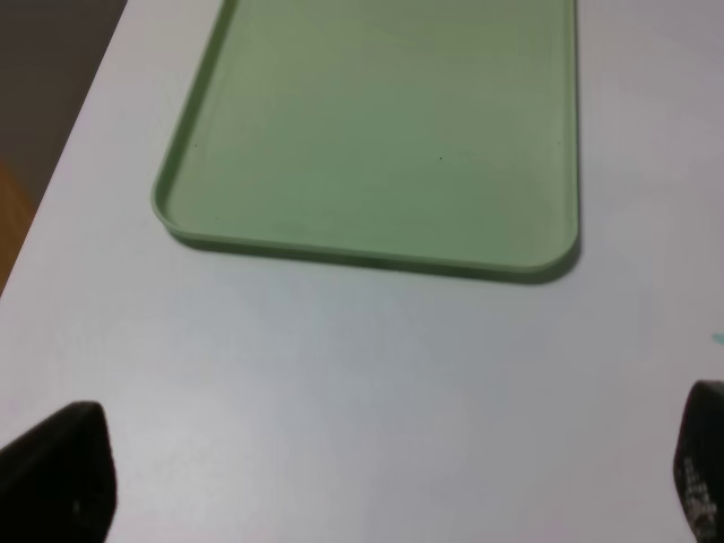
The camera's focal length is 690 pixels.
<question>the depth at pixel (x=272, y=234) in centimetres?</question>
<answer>42.9</answer>
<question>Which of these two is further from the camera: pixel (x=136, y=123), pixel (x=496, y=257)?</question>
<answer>pixel (x=136, y=123)</answer>
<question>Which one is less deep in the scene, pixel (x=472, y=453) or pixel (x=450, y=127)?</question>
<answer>pixel (x=472, y=453)</answer>
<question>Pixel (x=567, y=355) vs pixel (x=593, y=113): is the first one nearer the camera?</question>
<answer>Yes</answer>
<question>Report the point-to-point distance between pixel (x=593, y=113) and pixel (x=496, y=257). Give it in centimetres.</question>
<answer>14.2</answer>
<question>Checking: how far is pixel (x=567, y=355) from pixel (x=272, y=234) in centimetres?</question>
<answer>18.9</answer>
